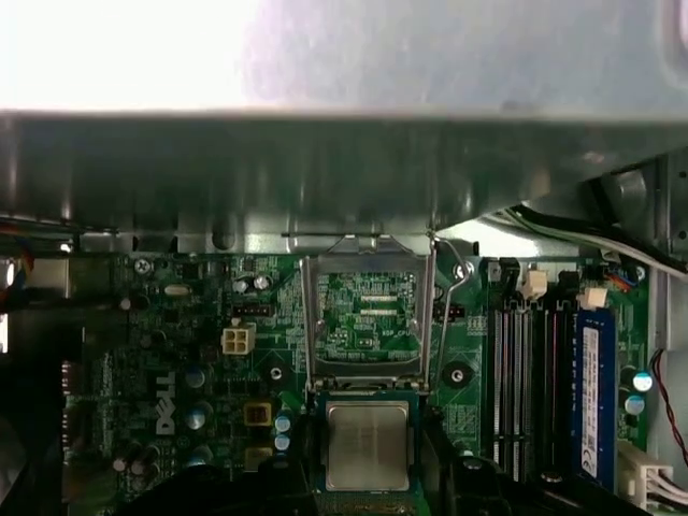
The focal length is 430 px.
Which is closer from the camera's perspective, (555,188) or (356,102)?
(356,102)

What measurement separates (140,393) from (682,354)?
23.6 centimetres

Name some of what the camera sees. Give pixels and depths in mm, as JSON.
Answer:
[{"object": "cpu", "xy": [367, 447], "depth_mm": 152}]

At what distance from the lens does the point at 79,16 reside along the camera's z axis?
36 mm

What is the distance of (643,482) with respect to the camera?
0.153 metres

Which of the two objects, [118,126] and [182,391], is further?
[182,391]

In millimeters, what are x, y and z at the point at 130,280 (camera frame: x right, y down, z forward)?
(-89, 7, 177)

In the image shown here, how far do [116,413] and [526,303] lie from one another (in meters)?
0.173

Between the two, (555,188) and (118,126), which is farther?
(555,188)

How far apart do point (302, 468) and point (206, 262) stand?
0.098 metres

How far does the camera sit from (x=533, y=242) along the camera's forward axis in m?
0.183

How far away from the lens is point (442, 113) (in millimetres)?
36

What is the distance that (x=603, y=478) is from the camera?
5.82 inches

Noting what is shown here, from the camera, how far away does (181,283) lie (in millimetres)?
177

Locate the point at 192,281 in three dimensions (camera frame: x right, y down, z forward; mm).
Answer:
(-62, 7, 177)

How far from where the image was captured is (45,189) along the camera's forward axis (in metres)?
0.076

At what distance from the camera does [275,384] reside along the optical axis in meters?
0.176

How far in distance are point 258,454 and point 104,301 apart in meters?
0.085
